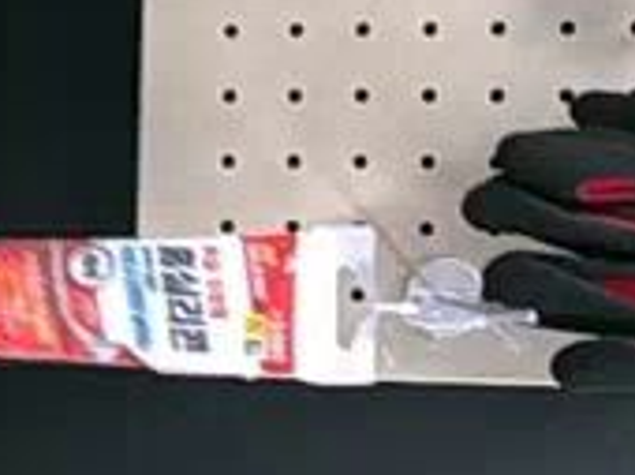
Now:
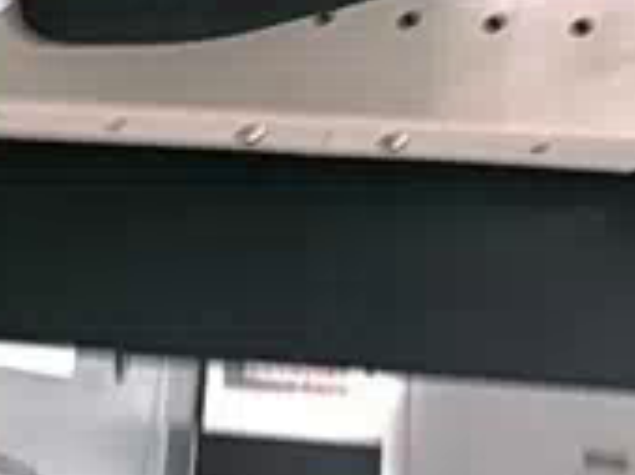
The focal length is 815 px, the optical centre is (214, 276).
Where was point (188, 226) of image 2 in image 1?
[604, 428]
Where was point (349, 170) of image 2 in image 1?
out of view
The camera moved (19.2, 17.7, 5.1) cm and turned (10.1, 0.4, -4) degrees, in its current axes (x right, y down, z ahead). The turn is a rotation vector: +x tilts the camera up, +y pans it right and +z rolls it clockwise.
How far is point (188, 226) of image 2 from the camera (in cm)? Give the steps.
Match in image 1: (604, 428)
Lens distortion: small
With the camera's turn undone = (604, 428) rotated by (-10.1, -0.4, 4) degrees = (600, 611)
Disparity in x = 600 - 188 = 412 px
Pixels from centre = 600 - 214 = 386 px
Depth = (focal length · move right - pixels from centre · move ahead) / disparity = (815 · 19.2 - 386 · 5.1) / 412 = (15648 - 1968.6) / 412 = 13679.4 / 412 = 33.2 cm
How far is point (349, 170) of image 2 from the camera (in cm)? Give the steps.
Match in image 1: out of view, so can't triangulate
Depth by eye ≈ 32.2 cm
